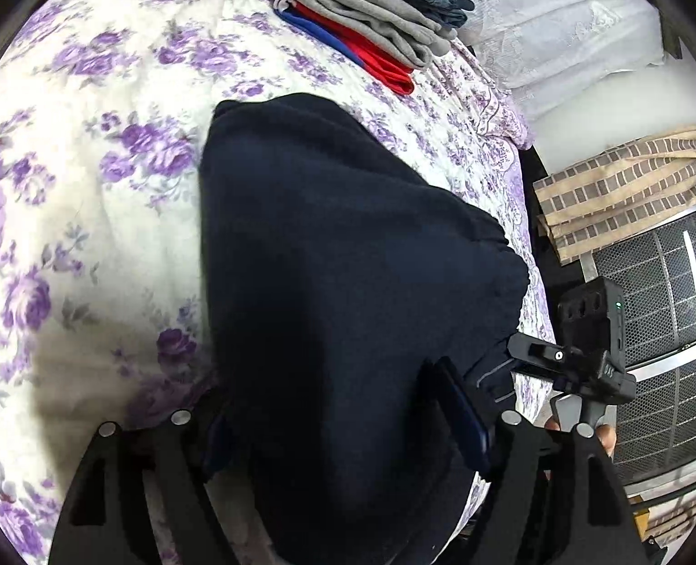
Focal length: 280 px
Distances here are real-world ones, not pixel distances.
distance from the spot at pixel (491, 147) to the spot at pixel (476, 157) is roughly twenty-nine centimetres
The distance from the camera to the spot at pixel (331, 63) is twenty-one centimetres.
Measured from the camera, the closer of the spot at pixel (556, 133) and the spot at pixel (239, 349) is the spot at pixel (239, 349).
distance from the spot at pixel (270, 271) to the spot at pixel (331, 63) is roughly twenty-four centimetres
